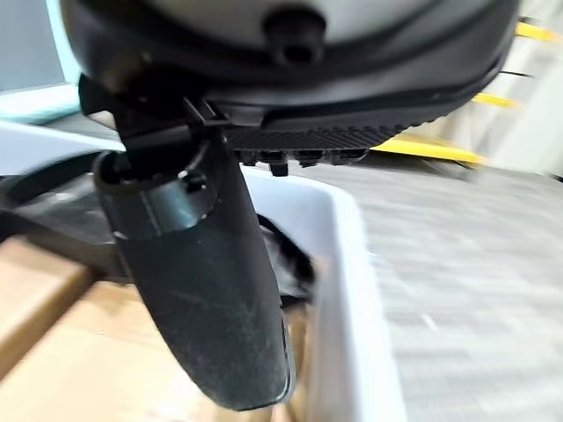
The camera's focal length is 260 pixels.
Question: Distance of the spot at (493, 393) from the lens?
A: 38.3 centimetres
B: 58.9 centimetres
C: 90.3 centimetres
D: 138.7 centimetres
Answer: B

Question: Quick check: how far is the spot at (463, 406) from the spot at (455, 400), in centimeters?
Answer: 1.6 centimetres

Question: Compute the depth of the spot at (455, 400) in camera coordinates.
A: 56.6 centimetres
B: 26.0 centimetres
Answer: A

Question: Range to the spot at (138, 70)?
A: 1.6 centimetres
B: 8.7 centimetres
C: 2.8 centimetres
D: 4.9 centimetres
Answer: D

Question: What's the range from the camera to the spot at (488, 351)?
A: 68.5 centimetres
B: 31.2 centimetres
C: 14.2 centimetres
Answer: A

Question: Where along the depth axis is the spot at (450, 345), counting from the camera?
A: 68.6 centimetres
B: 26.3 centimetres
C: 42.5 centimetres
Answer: A

